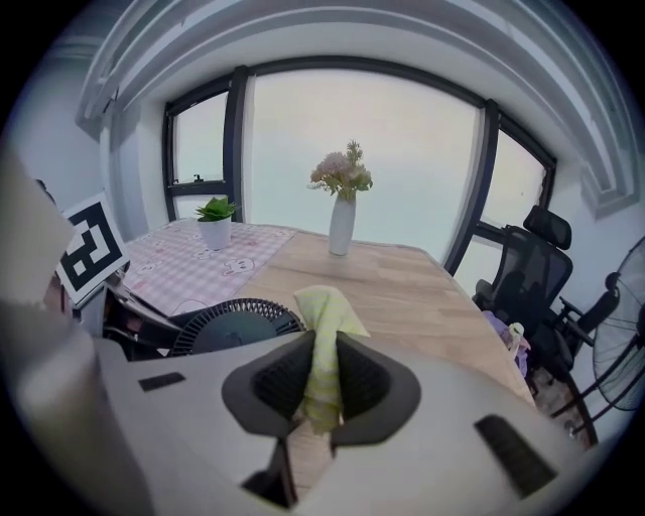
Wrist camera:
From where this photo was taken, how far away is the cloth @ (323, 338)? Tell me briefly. The cloth @ (323, 338) sits about 102 mm away.
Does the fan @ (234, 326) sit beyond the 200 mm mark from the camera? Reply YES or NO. NO.
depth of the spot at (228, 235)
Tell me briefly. Approximately 448 mm.
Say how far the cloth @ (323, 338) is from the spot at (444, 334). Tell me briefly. They're about 293 mm apart.
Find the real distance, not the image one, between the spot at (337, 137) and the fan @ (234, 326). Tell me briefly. Around 1061 mm.
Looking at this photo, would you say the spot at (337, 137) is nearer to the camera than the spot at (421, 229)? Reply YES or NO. YES.
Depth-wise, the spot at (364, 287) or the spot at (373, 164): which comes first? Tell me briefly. The spot at (364, 287) is closest.
